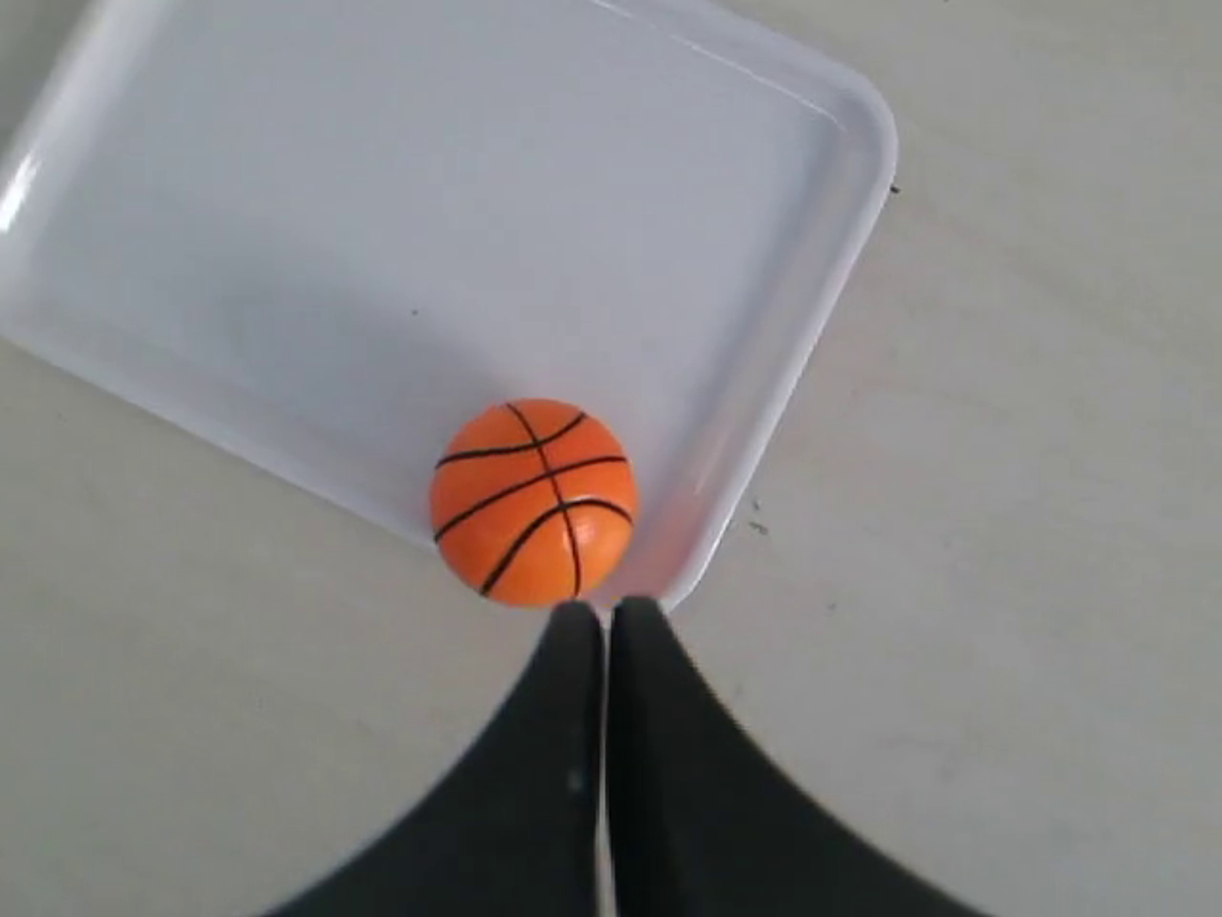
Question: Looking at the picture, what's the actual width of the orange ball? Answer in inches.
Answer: 2.2in

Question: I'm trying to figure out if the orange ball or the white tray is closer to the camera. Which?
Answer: the orange ball

